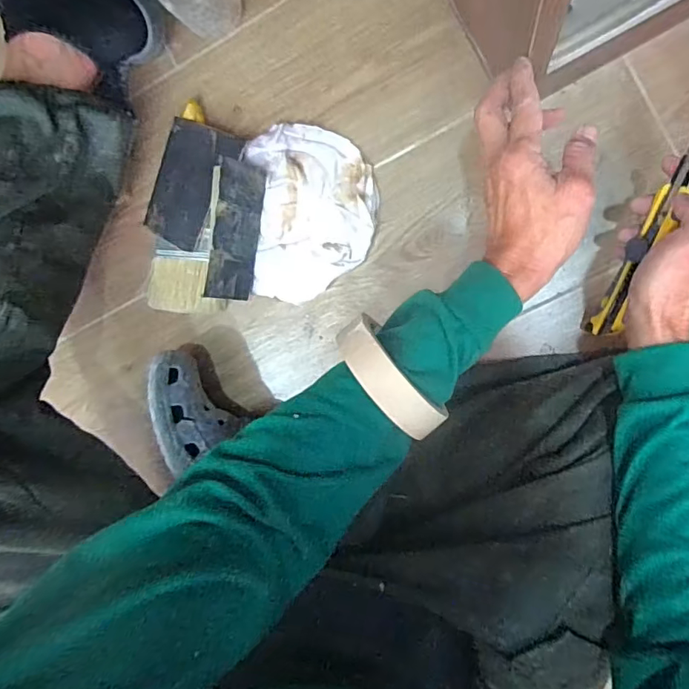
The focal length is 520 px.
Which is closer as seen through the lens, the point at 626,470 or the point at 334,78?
the point at 626,470

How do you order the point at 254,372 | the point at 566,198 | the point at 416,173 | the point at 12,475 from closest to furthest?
the point at 566,198 < the point at 12,475 < the point at 416,173 < the point at 254,372

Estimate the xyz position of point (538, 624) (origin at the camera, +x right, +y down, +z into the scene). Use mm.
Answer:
(145, 202, 394)

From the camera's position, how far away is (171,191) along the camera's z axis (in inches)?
21.39

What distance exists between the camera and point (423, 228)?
510mm

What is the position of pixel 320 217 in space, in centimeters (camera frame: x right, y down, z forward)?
(-2.1, -13.3, 52.2)

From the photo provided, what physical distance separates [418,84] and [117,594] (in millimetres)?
469

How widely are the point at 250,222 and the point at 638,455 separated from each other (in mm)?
396

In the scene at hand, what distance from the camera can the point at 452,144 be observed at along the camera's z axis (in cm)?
48.5

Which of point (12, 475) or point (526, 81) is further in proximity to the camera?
point (12, 475)

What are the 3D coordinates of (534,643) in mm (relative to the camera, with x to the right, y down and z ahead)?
(142, 214, 395)

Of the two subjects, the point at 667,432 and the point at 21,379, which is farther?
the point at 21,379

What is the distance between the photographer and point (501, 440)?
438mm

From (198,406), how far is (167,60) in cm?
36.8

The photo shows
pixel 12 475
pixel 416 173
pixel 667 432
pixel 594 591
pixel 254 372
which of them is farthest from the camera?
pixel 254 372

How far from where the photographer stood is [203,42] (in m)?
0.532

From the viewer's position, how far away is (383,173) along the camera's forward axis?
51.1 centimetres

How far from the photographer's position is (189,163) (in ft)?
1.747

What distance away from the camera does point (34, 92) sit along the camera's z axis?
1.509 ft

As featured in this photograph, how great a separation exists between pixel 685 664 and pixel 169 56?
0.674 m

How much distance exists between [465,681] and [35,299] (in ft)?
1.553

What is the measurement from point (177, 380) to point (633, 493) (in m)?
0.395

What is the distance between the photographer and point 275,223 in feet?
1.750
